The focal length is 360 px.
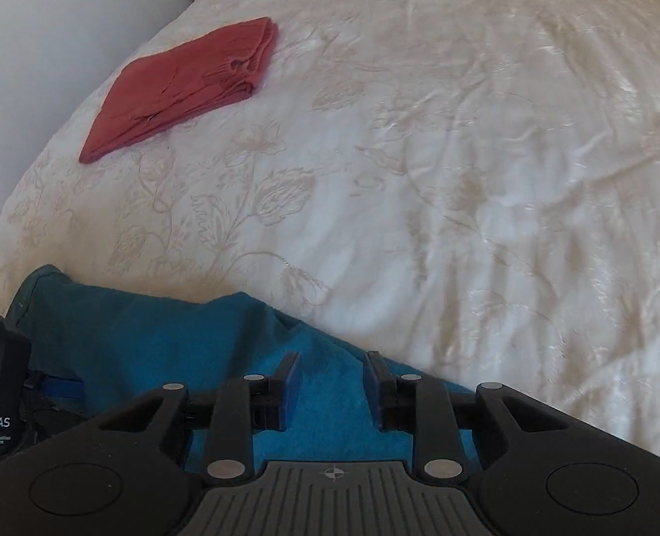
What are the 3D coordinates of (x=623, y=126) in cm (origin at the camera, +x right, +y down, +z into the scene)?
(28.9, -14.3, 25.4)

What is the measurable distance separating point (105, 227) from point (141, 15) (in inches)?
53.45

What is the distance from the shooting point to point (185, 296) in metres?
0.293

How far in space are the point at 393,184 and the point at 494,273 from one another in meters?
0.108

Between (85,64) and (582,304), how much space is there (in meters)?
1.566

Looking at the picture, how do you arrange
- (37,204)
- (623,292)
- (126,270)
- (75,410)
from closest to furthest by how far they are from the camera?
(623,292) → (75,410) → (126,270) → (37,204)

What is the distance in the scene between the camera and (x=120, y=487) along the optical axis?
46mm

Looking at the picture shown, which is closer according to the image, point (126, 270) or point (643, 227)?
point (643, 227)

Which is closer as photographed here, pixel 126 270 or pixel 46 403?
pixel 46 403

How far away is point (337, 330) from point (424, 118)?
0.210 metres

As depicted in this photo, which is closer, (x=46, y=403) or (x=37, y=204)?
(x=46, y=403)

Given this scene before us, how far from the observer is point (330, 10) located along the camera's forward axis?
0.474 meters

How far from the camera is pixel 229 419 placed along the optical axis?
0.073 m

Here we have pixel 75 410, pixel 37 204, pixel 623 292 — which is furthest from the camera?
pixel 37 204

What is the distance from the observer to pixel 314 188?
1.005 feet

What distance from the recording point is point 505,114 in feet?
0.961

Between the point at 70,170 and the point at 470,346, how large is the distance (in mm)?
580

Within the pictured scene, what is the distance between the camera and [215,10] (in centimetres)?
61.4

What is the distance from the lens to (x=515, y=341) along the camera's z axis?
0.211 meters

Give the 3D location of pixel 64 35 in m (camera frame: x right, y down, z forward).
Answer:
(-0.977, -0.864, 0.868)

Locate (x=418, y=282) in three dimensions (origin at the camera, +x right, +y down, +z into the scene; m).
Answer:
(0.061, 0.010, 0.248)

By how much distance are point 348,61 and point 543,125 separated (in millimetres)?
237

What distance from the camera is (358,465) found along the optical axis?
5.8 centimetres
